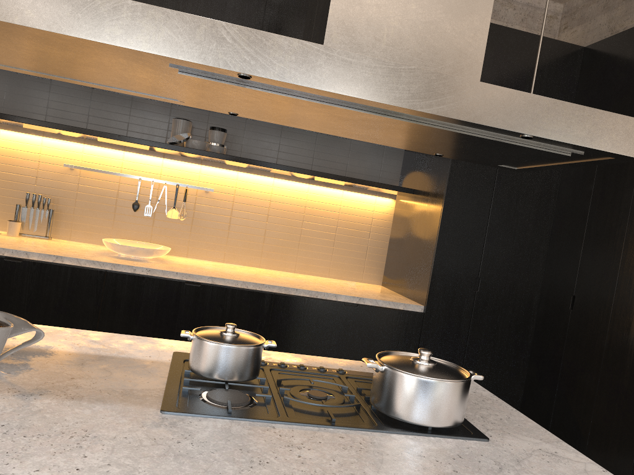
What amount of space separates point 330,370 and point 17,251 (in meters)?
2.51

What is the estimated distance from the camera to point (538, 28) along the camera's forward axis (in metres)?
5.08

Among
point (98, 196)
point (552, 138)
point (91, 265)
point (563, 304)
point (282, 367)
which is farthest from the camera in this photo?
point (98, 196)

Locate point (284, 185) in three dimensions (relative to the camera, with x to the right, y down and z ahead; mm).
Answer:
(-278, -447, 4694)

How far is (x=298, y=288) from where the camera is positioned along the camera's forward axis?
3.78 m

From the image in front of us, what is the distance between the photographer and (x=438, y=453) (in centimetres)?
126

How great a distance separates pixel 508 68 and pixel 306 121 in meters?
2.96

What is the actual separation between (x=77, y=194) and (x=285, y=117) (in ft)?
11.2

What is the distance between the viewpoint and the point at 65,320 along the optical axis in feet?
11.3

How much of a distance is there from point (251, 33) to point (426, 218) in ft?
10.6

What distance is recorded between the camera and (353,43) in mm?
1212

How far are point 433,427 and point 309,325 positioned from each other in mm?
2374

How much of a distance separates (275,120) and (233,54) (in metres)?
0.47

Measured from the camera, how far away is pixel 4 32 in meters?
1.10

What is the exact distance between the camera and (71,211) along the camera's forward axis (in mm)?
4372

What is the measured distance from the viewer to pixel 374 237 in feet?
16.0

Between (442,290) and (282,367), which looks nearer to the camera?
(282,367)

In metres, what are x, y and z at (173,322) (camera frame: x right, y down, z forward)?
(-0.94, 0.56, 3.59)

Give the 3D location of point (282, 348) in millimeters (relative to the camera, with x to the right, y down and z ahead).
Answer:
(-234, 758, 3743)

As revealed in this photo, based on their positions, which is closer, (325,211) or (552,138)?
(552,138)

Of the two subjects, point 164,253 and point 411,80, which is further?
point 164,253

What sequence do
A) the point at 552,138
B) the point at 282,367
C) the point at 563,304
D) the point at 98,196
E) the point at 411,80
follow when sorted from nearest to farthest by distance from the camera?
the point at 411,80 < the point at 552,138 < the point at 282,367 < the point at 563,304 < the point at 98,196

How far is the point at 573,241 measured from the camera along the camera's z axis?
3.83 metres
